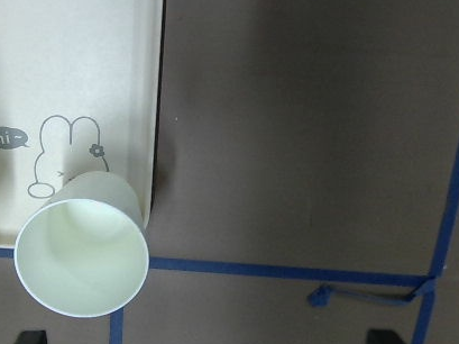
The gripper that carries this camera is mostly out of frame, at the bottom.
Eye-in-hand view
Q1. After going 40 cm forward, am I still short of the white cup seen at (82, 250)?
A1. no

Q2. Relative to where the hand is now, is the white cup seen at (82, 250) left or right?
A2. left

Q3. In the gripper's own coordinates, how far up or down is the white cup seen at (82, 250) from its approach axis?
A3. 3.4 cm down

